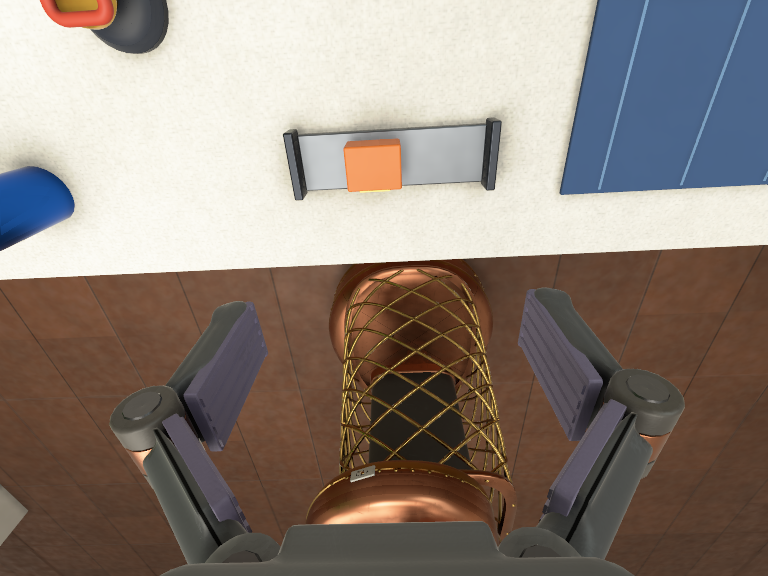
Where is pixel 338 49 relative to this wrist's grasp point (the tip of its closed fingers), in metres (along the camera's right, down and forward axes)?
(-0.046, -0.242, 0.215)

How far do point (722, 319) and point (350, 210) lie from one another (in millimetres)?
1665

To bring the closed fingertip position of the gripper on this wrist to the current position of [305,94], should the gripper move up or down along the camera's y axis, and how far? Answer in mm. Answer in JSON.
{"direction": "up", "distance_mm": 210}

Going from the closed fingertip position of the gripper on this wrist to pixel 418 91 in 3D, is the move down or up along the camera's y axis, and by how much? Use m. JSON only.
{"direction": "up", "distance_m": 0.212}

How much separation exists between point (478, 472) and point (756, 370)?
5.288 ft

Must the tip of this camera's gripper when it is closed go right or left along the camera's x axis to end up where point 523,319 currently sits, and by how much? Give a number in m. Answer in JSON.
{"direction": "right", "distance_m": 0.048}

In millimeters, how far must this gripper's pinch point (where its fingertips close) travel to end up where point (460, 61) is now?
329

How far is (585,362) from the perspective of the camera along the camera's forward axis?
0.096 meters

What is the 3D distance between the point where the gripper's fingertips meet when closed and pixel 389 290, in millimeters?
970

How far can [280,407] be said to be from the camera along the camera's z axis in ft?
5.497

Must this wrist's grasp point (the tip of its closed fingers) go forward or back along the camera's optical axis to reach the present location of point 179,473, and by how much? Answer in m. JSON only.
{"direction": "back", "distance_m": 0.060}

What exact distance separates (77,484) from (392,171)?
2661 millimetres

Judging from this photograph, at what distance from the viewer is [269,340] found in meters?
1.468

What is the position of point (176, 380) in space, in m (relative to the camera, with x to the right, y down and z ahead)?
(-0.056, 0.025, 0.098)

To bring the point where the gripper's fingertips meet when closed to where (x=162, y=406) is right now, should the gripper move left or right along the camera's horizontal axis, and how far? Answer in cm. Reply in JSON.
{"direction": "left", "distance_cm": 5.7}

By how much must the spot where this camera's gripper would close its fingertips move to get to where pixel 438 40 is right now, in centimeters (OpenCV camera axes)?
(5.0, -24.8, 21.1)

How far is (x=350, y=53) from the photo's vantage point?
35.2 centimetres

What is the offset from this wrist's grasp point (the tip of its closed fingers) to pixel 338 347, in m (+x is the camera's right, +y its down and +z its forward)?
(-0.156, 0.189, 1.097)

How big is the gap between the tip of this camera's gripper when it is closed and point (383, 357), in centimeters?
113.3

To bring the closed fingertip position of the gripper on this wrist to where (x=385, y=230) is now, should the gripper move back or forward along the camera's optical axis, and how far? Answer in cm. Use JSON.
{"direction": "forward", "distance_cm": 31.2}
